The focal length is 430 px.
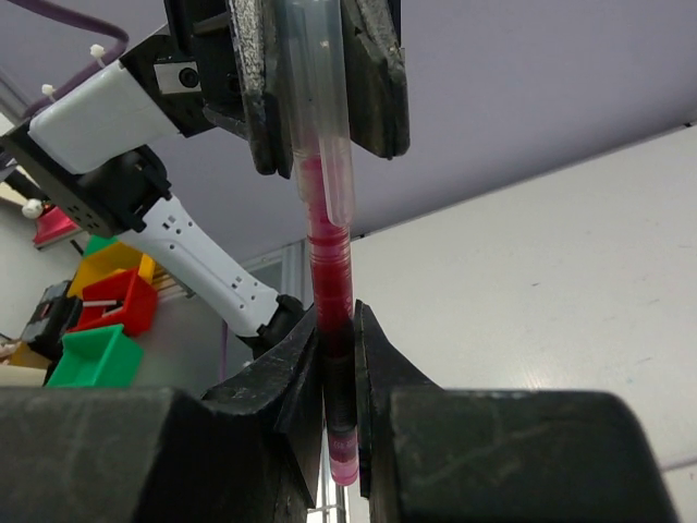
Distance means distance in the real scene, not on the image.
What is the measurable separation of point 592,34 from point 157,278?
0.955m

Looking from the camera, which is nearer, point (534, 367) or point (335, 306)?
point (335, 306)

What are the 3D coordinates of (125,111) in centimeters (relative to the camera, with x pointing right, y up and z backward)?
(-15.8, 10.1, -29.0)

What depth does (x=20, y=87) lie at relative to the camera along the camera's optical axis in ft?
2.075

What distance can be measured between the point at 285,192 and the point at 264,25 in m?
0.744

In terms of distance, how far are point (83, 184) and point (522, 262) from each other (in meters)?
0.573

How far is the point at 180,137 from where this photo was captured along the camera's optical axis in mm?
704

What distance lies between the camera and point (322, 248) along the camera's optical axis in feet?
0.301

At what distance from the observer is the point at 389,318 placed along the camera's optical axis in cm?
67.1

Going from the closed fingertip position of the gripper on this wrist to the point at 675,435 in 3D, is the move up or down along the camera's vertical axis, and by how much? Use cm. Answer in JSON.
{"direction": "down", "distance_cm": 16.4}

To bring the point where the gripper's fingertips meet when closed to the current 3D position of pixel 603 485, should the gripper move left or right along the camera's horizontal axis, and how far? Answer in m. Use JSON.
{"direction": "right", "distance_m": 0.023}

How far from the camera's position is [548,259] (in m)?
0.638

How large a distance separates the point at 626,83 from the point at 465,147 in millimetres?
279

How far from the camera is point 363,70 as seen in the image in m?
0.070

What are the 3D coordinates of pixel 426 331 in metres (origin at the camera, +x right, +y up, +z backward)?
(0.103, -0.107, -0.631)

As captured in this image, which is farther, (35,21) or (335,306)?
(35,21)

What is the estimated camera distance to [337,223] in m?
0.089

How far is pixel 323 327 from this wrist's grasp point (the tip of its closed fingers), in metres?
0.040

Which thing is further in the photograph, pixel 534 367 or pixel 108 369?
pixel 108 369

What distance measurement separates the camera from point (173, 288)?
0.921 meters

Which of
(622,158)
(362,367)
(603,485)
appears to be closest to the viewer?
(603,485)

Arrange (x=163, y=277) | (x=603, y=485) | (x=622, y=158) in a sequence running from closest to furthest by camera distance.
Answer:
(x=603, y=485) < (x=622, y=158) < (x=163, y=277)

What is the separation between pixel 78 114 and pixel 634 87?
802 millimetres

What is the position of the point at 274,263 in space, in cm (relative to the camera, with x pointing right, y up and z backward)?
(-16.4, -0.8, -85.8)

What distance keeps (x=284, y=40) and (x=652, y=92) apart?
2.846 feet

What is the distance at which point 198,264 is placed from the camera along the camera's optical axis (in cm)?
48.3

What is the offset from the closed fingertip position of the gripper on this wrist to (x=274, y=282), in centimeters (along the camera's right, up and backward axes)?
(-15.1, -2.7, -67.1)
